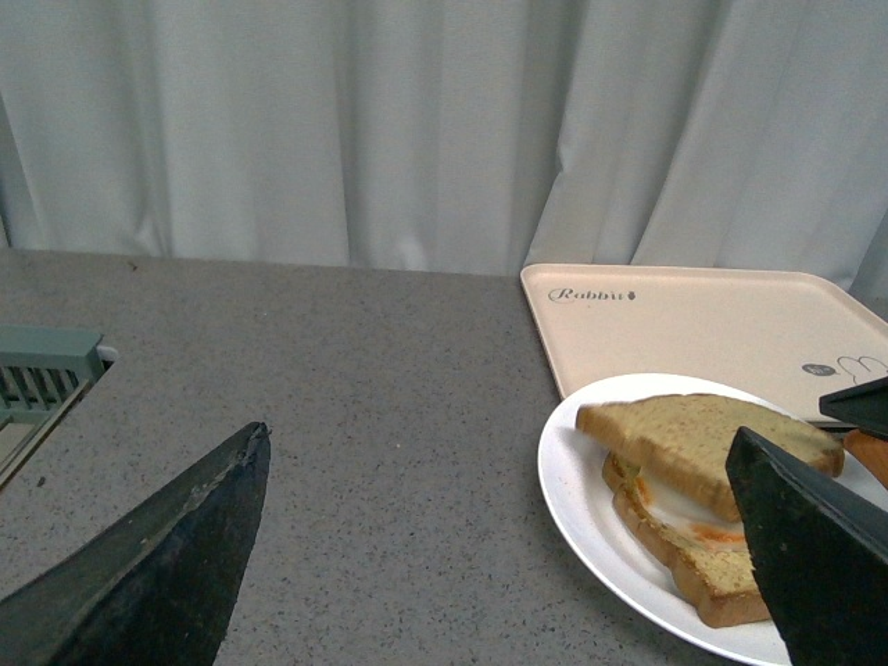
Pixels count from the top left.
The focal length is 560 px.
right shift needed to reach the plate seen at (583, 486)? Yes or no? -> yes
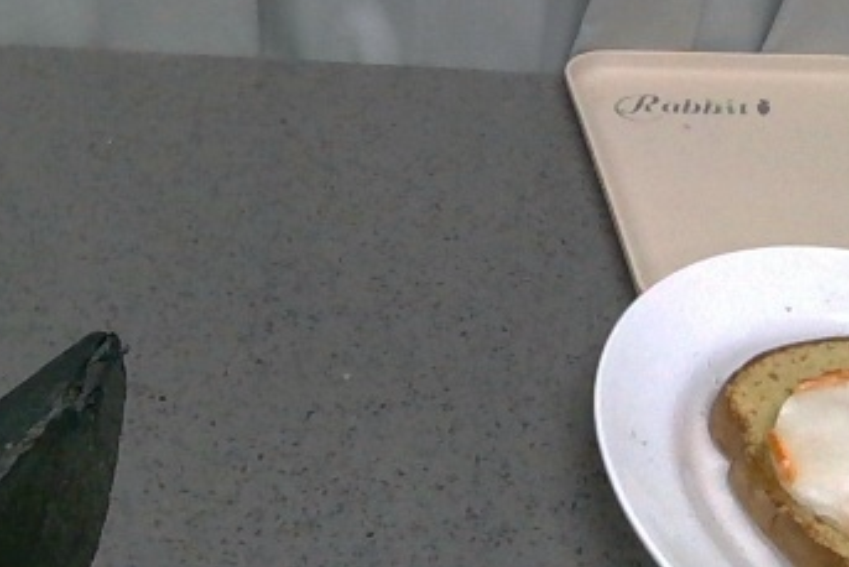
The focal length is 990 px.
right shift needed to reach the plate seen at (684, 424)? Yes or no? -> yes
